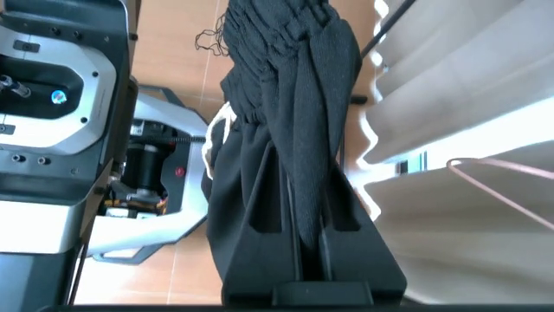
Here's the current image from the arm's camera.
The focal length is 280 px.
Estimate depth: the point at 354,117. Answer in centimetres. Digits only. 137.0
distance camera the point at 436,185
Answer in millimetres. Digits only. 861
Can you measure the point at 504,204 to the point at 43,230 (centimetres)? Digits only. 84.7
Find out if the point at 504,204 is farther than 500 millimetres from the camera Yes
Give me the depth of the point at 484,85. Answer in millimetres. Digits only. 739
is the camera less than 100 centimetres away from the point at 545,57 Yes
